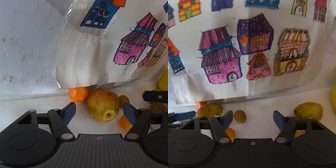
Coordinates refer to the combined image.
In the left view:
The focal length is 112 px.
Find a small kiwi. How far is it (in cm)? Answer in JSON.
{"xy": [123, 99], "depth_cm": 22.5}
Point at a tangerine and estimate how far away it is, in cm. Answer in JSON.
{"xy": [79, 94], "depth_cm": 16.8}
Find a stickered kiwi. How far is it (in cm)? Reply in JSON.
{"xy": [158, 107], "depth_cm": 25.1}
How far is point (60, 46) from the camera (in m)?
0.111
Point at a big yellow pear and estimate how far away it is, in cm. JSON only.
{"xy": [103, 105], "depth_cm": 14.9}
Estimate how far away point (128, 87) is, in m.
0.315
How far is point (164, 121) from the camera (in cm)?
7.1
